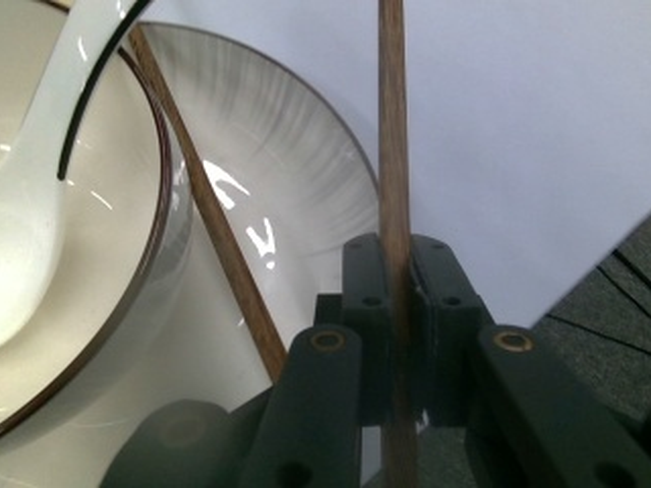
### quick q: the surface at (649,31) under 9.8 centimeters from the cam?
No

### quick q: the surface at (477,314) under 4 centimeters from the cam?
No

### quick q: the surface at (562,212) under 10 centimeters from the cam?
No

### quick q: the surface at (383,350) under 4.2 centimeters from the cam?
No

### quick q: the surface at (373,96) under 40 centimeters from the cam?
Yes

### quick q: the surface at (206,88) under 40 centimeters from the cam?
Yes

